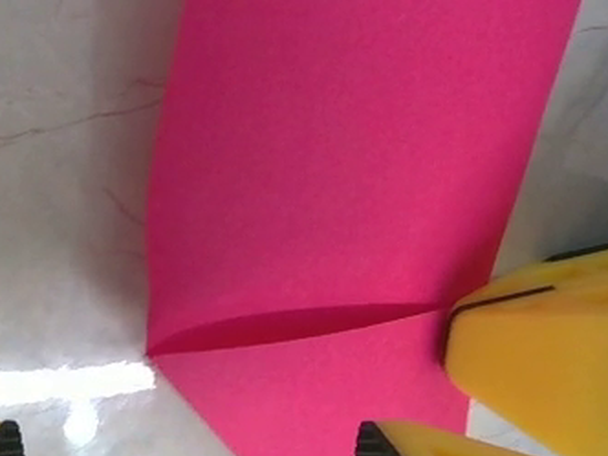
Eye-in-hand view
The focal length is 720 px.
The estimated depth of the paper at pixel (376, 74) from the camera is 0.133 meters.
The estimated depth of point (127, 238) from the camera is 0.111 meters.
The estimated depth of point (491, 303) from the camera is 0.159 meters.
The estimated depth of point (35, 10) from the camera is 0.092 meters.
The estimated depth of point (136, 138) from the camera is 0.107 meters.
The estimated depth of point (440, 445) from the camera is 0.086 meters.
